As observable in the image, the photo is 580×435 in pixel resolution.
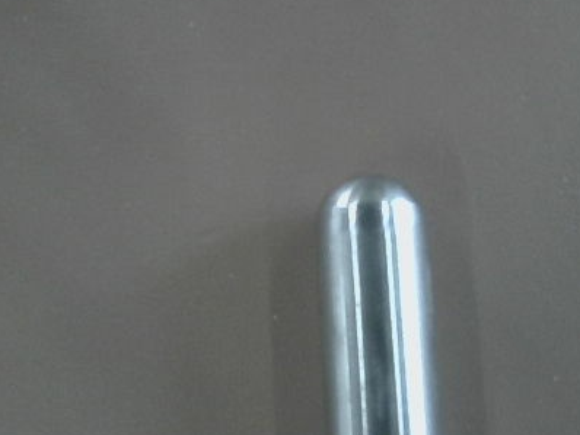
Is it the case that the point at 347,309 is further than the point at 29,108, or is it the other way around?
the point at 29,108

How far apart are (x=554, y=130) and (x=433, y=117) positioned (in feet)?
0.096

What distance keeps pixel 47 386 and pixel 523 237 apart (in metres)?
0.121

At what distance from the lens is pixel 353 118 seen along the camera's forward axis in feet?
0.542

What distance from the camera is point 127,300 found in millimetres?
169

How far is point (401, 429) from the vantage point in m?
0.148

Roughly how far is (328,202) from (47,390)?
3.25 inches

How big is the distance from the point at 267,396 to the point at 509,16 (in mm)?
109

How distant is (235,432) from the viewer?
16.3 cm

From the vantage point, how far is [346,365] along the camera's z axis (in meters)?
0.153

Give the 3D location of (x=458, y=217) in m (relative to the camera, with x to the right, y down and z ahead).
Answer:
(0.040, 0.000, 0.160)

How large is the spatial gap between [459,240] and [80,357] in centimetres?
9.6

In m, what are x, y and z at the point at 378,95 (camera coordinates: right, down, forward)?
(0.022, -0.030, 0.165)

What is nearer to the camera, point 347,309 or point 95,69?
point 347,309

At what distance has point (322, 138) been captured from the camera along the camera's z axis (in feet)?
0.544

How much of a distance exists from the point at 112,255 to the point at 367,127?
7.0 centimetres

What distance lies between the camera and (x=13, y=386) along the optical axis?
171 mm

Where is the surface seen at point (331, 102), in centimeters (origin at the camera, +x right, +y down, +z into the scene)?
(1.0, -2.8, 16.6)

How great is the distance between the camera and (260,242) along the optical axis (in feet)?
0.544

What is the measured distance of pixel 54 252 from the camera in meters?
0.172
